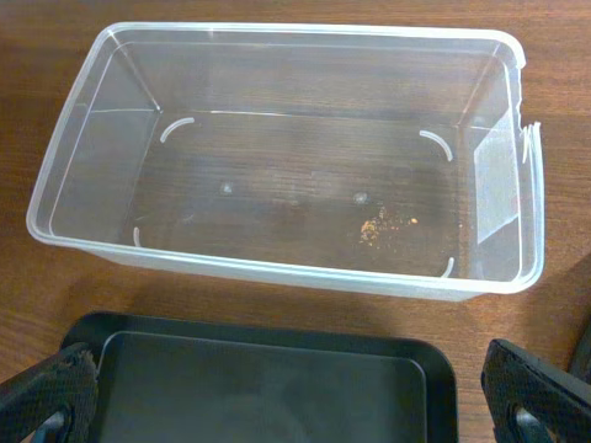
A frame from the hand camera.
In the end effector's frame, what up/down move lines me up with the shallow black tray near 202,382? down 16.9 cm
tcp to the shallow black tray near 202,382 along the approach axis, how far 14.6 cm
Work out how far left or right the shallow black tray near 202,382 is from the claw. left 6.9 cm
